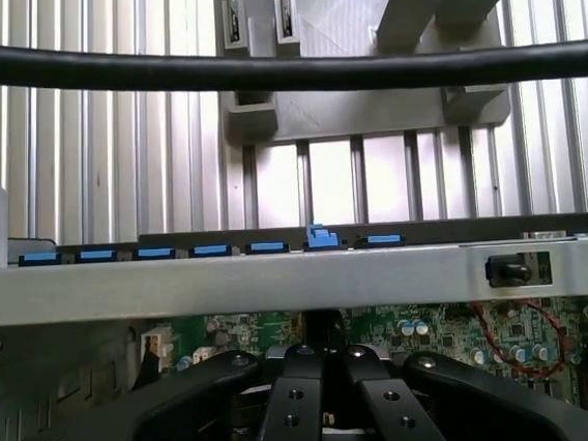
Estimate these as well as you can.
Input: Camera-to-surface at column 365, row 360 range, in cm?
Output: 11.4 cm
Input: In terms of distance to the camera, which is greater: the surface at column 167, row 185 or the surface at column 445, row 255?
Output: the surface at column 167, row 185
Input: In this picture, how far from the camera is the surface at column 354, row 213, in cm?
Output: 29.3 cm
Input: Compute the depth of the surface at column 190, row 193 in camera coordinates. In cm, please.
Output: 29.3 cm
